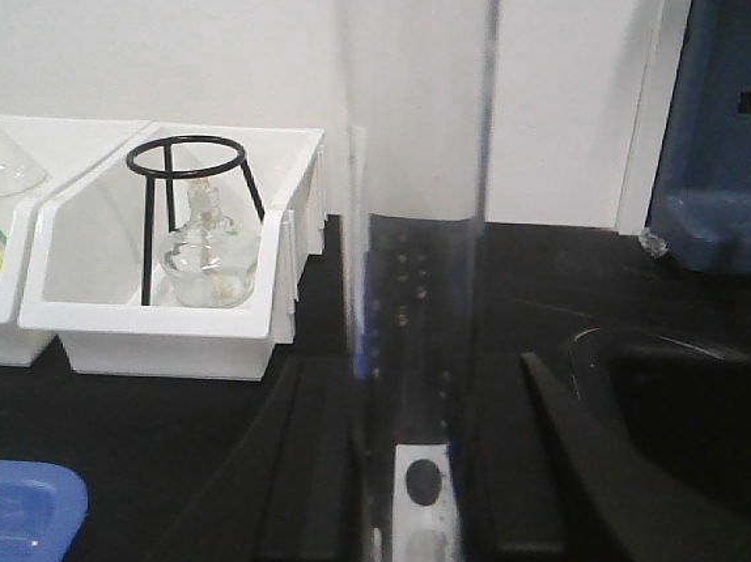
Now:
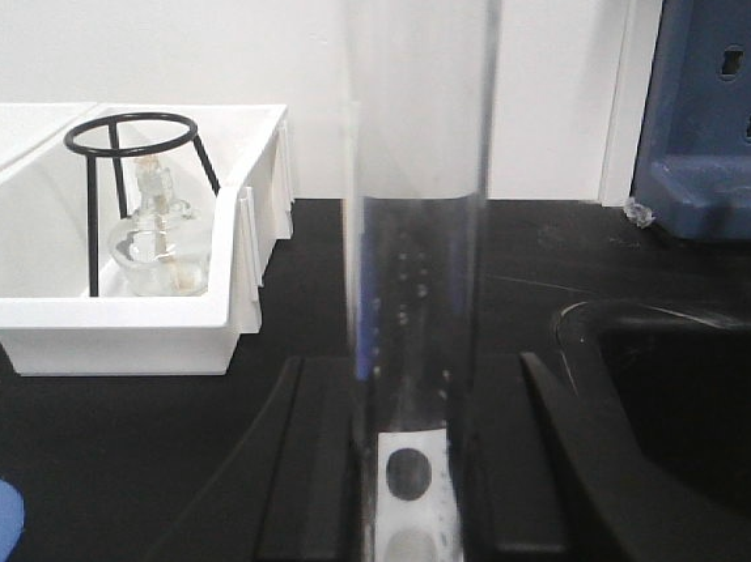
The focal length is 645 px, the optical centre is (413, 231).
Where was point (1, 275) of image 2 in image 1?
[65, 281]
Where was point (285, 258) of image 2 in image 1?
[317, 272]
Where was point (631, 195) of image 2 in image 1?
[646, 225]
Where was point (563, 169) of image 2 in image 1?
[582, 197]
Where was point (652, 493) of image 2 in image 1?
on the gripper
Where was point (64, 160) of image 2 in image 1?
[121, 176]
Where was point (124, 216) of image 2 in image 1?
[172, 229]
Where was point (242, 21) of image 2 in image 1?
[285, 49]
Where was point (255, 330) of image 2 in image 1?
[289, 340]
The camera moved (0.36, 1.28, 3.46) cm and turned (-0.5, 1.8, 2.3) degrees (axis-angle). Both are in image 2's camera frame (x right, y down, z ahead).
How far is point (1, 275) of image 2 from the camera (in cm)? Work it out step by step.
In image 1: (65, 281)
Lens distortion: small
Without the rotation = (65, 281) rotated by (0.5, -1.8, -2.3) degrees = (41, 291)
Parallax in x = 41 - 1 = 40 px
Pixels from centre = 41 - 413 = -372 px
Depth = (focal length * move right - pixels from centre * move ahead) / parallax = (645 * 0.36 - (-372) * 3.46) / 40 = (232.2 - (-1287.12)) / 40 = 1519.32 / 40 = 38.0 cm
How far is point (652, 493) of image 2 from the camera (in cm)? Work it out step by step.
In image 1: it moves with the camera, so can't triangulate
Depth ≈ 7.2 cm
